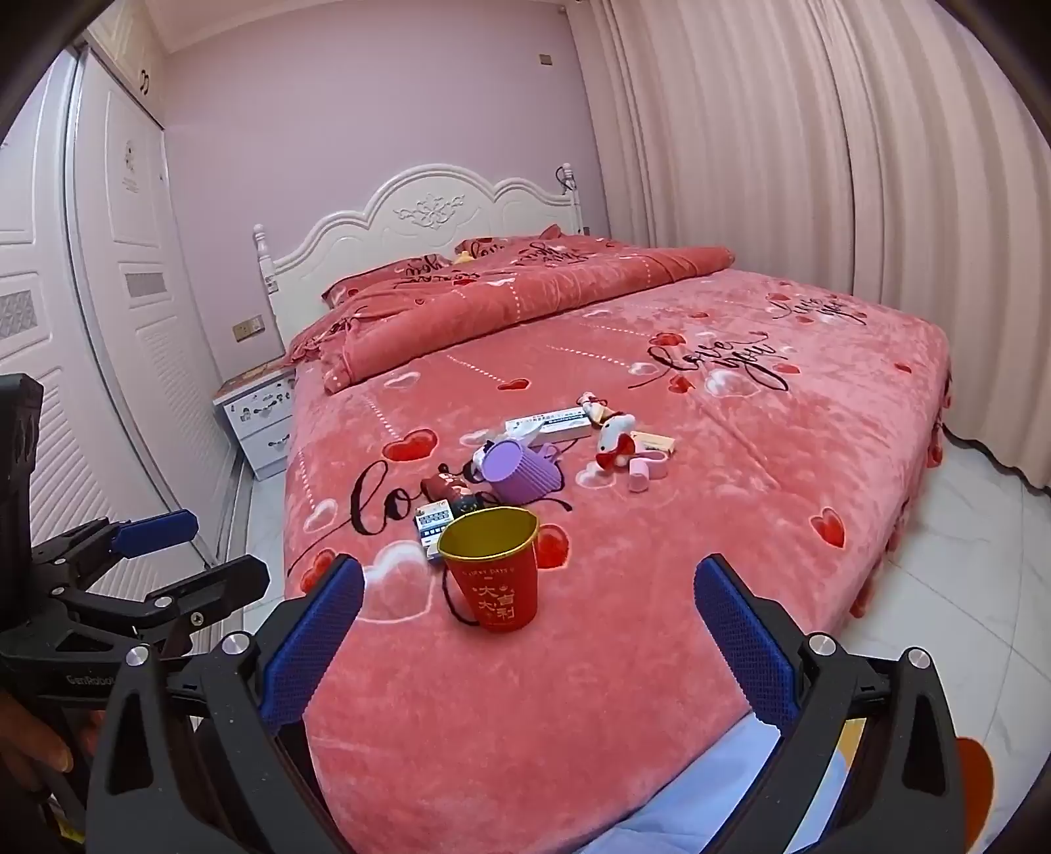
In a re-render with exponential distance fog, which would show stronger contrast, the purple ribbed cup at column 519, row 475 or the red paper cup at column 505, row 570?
the red paper cup
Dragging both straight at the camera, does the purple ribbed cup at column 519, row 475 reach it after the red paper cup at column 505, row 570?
yes
